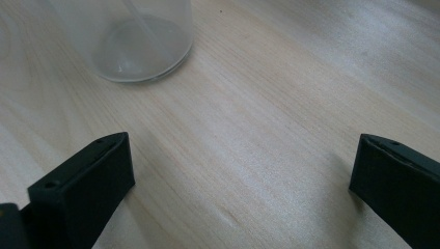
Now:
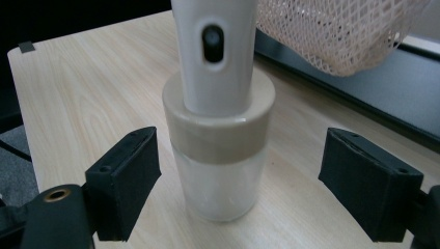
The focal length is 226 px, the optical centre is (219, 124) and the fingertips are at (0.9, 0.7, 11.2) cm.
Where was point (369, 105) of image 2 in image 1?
out of view
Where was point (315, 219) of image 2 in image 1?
[276, 73]
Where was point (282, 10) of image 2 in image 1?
out of view
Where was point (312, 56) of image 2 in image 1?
out of view
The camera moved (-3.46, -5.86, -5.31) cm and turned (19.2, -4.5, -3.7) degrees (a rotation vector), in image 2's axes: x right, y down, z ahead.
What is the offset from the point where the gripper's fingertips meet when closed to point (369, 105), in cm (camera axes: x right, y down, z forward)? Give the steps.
Match in image 1: out of view, so can't triangulate
Estimated depth ≈ 25.0 cm
Right of the camera ≈ 16.8 cm
Down from the camera ≈ -2.1 cm
From the fingertips = (right, down, depth) - fingertips = (16.8, -2.1, 25.0) - (0.9, 0.7, 11.2) = (15.9, -2.8, 13.8) cm
Between the fingers? no
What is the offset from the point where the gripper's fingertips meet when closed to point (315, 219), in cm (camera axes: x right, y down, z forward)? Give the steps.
Match in image 1: (276, 73)
Lens distortion: small
With the camera's turn undone = (276, 73) rotated by (-19.2, 4.5, 3.7) degrees = (295, 154)
Disparity in y = 154 - 219 = -65 px
Pixels from centre = 154 - 124 = 30 px
Depth = (focal length × move down - pixels from centre × move ahead) / disparity = (226 × (-5.86) - 30 × (-5.31)) / (-65) = (-1324.36 - (-159.3)) / (-65) = -1165.06 / (-65) = 17.9 cm
Right of the camera = (x - centre x) × depth / focal length = (315 - 219) × 17.9 / 226 = 7.6 cm
Down from the camera = (y - centre y) × depth / focal length = (219 - 124) × 17.9 / 226 = 7.5 cm
From the fingertips = (right, down, depth) - fingertips = (7.6, 7.5, 17.9) - (0.9, 0.7, 11.2) = (6.7, 6.8, 6.7) cm
Between the fingers? no
